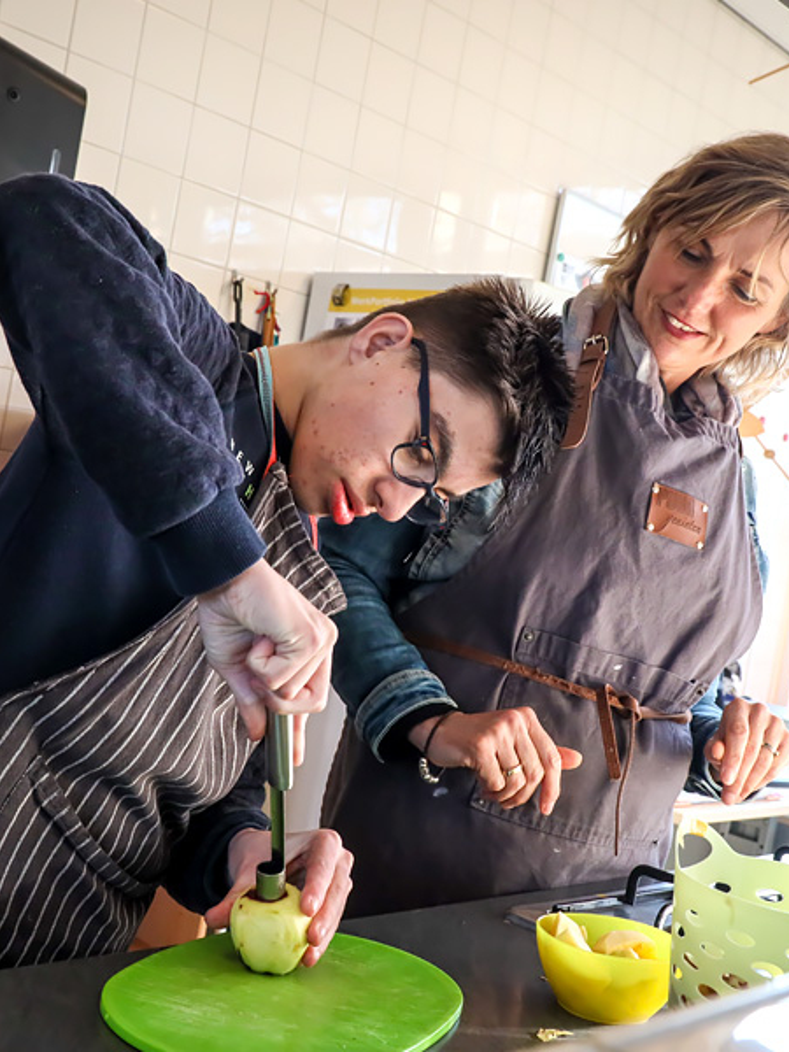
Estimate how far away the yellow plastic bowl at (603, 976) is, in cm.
92.4
